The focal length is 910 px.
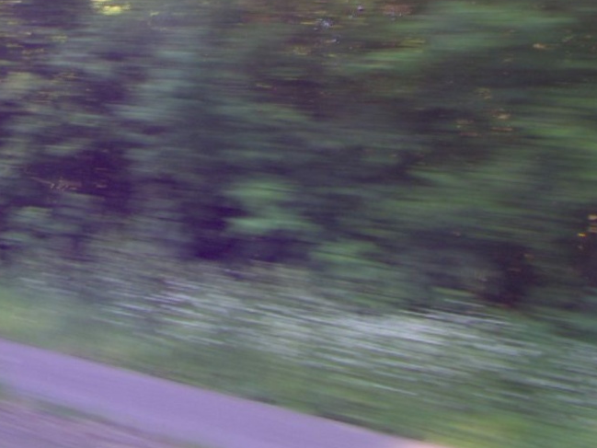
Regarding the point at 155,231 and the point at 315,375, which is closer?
the point at 315,375

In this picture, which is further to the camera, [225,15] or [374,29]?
[374,29]

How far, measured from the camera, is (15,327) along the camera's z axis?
31.3 feet

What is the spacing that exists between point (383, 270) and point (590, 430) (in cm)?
244

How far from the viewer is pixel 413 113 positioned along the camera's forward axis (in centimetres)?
1158

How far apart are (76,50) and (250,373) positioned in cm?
461

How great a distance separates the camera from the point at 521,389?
28.7 feet

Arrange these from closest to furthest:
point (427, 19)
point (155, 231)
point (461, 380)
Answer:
point (461, 380), point (427, 19), point (155, 231)

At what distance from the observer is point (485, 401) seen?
8.31 metres

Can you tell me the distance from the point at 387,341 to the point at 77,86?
5.25m

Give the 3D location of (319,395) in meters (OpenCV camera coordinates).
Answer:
(0.16, 1.50, 8.62)

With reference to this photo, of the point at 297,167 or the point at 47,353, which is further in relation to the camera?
the point at 297,167

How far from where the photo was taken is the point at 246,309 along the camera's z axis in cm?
878

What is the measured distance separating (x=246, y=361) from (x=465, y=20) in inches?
149

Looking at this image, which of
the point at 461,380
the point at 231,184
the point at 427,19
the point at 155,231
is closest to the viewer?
the point at 461,380

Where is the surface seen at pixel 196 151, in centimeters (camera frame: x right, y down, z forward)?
(-107, -74, 963)

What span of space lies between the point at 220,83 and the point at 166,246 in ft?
6.60

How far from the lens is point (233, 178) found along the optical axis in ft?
32.9

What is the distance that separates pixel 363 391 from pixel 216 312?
5.12 ft

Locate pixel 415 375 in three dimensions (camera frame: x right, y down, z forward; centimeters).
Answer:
(99, 130, 868)

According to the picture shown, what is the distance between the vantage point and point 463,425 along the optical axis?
27.4 ft

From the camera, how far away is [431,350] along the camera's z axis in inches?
346

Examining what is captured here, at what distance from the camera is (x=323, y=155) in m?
10.2
